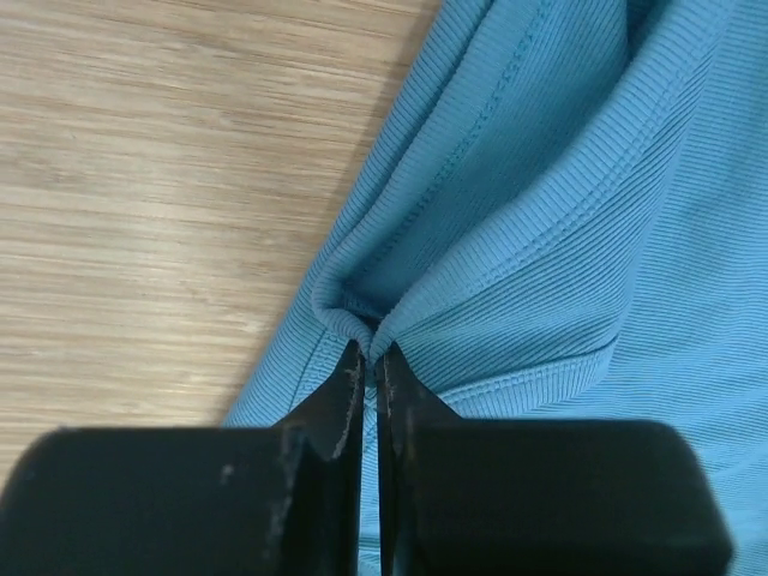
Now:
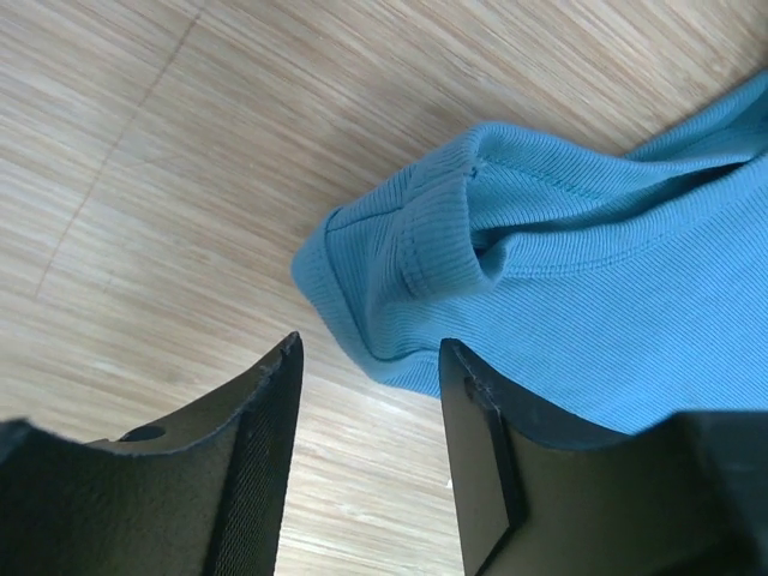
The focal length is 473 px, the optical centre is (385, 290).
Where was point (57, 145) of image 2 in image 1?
out of view
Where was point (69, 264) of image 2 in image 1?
out of view
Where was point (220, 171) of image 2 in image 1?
out of view
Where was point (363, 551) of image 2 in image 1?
out of view
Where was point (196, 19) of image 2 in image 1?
out of view
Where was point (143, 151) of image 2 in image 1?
out of view
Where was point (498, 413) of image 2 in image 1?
on the gripper
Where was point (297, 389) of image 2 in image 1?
on the gripper
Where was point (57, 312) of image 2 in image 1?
out of view
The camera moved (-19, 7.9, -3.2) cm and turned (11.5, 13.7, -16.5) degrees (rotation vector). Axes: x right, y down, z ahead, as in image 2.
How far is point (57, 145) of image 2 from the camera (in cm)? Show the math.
Match in image 1: out of view, so can't triangulate
Depth: about 13.7 cm
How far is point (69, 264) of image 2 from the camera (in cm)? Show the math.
Match in image 1: out of view, so can't triangulate
Depth: about 14.8 cm
